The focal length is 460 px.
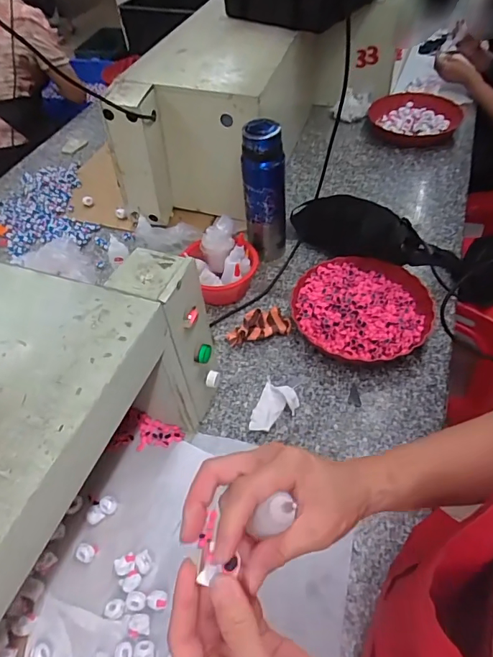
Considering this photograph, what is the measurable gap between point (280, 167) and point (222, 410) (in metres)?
0.45

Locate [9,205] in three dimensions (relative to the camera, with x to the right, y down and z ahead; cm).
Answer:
(-60.4, -31.2, 116.2)

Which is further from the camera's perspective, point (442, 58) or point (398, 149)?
point (442, 58)

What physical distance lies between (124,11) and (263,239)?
4.406 ft

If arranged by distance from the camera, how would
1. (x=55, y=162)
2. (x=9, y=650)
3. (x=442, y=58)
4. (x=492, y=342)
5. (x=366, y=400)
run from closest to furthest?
(x=9, y=650), (x=366, y=400), (x=492, y=342), (x=55, y=162), (x=442, y=58)

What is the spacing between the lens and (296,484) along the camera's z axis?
29.6cm

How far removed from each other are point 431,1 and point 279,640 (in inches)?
83.12

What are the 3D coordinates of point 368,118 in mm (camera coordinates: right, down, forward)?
(347, -599, 1299)

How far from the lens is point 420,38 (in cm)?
156.3

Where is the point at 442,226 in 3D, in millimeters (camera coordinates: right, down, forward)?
(436, -228, 1014)

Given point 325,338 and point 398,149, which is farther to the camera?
point 398,149

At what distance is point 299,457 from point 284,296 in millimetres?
629

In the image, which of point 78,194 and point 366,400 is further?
point 78,194

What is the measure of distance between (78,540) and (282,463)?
1.469 ft

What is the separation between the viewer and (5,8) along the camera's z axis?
148.1 centimetres

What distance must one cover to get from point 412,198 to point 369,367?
1.688 ft

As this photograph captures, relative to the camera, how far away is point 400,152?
1.20 meters

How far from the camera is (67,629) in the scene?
1.779 feet

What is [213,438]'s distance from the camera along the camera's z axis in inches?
28.20

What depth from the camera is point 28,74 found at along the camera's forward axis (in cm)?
152.1

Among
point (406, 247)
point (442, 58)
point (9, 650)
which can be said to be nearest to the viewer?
point (9, 650)

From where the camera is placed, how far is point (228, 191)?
3.462 feet

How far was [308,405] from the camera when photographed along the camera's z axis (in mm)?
746
